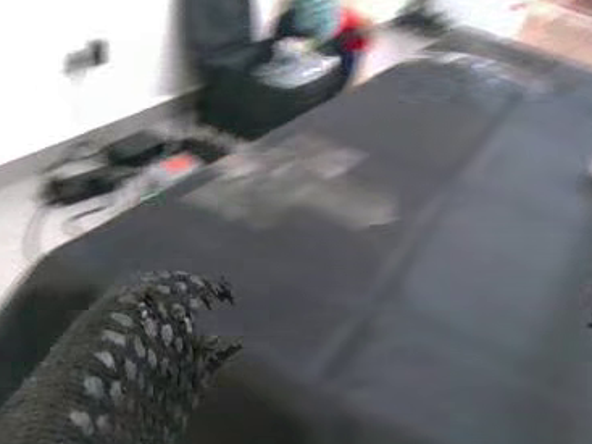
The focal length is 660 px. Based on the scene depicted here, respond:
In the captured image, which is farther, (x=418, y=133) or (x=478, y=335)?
(x=418, y=133)

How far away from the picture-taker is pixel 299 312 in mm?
329

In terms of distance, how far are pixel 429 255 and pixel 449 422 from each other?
0.14m

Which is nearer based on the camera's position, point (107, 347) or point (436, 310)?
point (107, 347)

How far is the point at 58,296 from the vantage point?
1.026ft

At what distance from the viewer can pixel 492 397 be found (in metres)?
0.29

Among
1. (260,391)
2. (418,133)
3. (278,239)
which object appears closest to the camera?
(260,391)

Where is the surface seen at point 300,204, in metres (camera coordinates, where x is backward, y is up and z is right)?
(-0.427, 0.011, 0.005)

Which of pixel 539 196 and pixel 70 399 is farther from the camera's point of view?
pixel 539 196

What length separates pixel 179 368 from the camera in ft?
0.29

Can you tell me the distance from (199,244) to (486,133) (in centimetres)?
34.7

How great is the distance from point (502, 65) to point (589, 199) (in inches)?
14.30

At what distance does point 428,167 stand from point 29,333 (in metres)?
0.33

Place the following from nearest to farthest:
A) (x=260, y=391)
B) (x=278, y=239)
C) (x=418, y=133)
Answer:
(x=260, y=391) < (x=278, y=239) < (x=418, y=133)

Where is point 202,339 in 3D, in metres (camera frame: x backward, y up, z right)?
(-0.094, -0.017, -0.013)

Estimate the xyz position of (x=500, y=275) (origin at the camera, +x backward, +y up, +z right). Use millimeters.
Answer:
(-392, -33, 128)

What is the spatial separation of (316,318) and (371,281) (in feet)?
0.17

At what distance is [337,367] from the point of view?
297 mm

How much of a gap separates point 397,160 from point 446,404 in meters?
0.26

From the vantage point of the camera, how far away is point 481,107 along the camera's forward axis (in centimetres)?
67.0

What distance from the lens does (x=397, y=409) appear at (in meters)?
0.28

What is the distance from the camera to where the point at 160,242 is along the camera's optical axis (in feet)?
1.19

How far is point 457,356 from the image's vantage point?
0.32 meters
